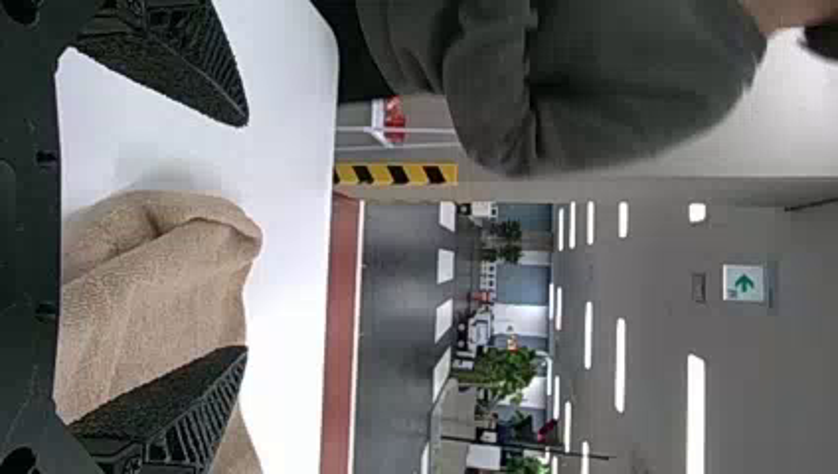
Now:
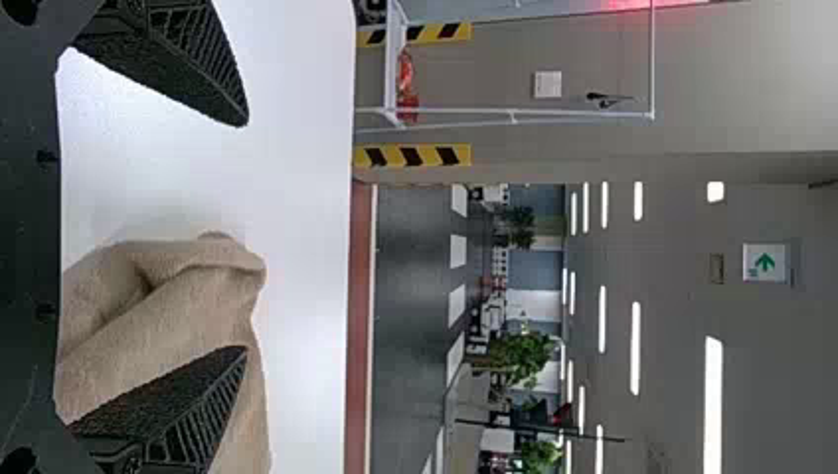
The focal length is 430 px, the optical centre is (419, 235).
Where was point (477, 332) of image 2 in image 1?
[464, 347]
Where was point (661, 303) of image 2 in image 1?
[644, 320]
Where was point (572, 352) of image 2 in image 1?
[558, 368]
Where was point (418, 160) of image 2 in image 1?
[404, 179]
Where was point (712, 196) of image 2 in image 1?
[694, 217]
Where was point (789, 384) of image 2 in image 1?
[768, 403]
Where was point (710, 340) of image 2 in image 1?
[692, 358]
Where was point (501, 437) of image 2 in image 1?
[487, 453]
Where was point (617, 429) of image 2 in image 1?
[602, 446]
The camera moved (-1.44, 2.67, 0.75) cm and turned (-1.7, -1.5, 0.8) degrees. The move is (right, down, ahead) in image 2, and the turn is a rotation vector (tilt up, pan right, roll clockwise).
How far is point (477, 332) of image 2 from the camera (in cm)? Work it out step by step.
Same point in image 1: (464, 347)
Lens distortion: small
Corrected for the turn = (464, 347) rotated by (1.7, 1.5, -0.8) degrees = (477, 333)
Disparity in y = 333 - 332 = 1 px, too small to triangulate
Estimated depth: about 960.9 cm
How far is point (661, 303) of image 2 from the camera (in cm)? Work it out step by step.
Same point in image 1: (644, 320)
Lens distortion: small
Corrected for the turn = (644, 320) rotated by (1.7, 1.5, -0.8) degrees = (658, 305)
Disparity in x = 658 - 661 = -3 px, too small to triangulate
Estimated depth: about 508.6 cm
